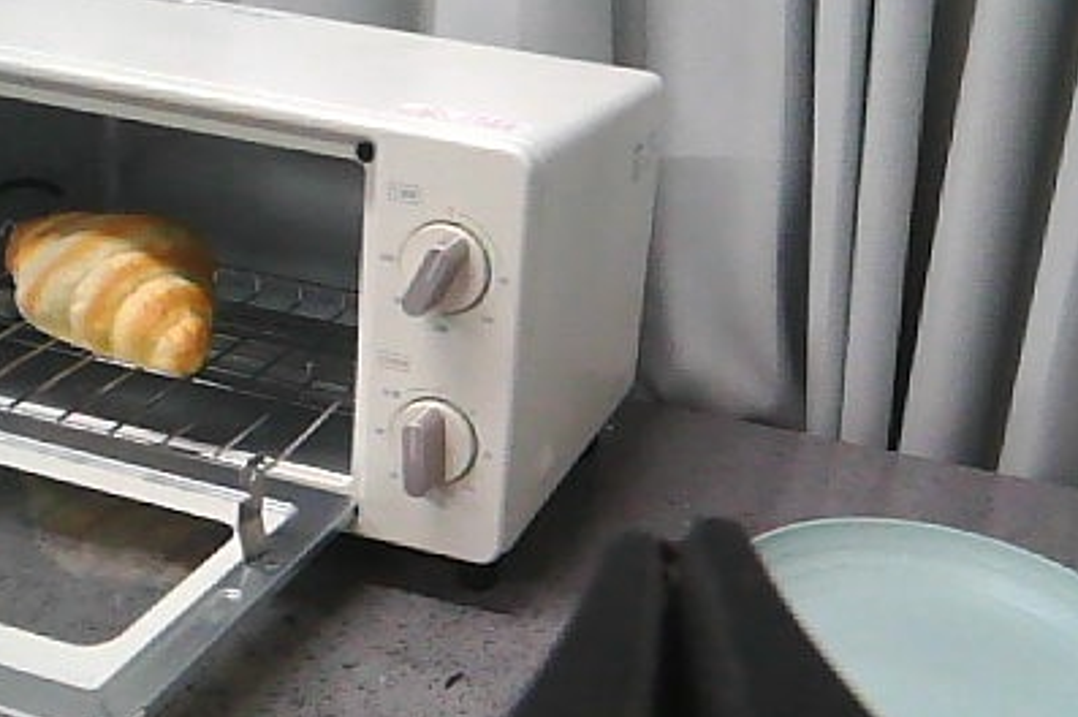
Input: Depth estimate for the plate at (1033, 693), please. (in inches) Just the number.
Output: 21.7
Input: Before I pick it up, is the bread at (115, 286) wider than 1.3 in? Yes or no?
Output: Yes
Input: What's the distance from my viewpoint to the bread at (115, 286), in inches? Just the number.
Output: 22.8
